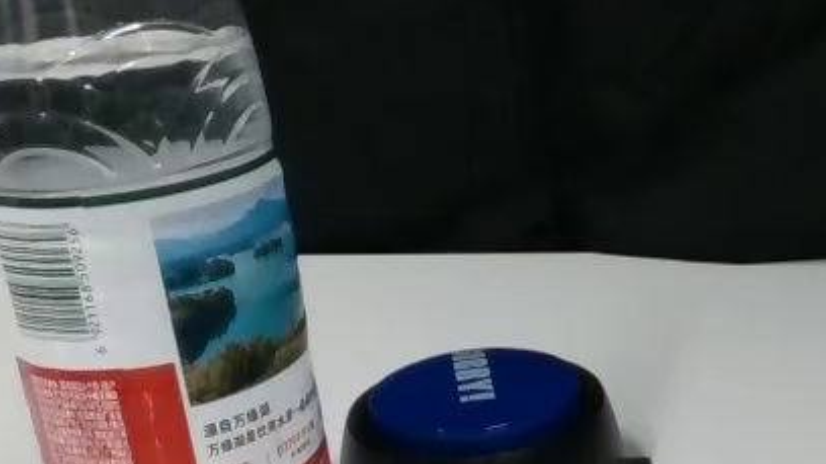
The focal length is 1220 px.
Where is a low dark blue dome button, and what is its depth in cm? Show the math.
Position in the image: (476, 446)
Edges: (343, 451), (618, 451)
Span in pixels = 618 - 343 = 275 px
Actual span ≈ 8.2 cm
Distance from the camera = focal length × actual span / span in pixels = 1220 × 8.2 / 275 = 36.4 cm
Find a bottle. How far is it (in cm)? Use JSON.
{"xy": [98, 78], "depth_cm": 23.5}
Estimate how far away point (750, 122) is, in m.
0.556
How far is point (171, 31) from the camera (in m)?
0.242
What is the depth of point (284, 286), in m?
0.272
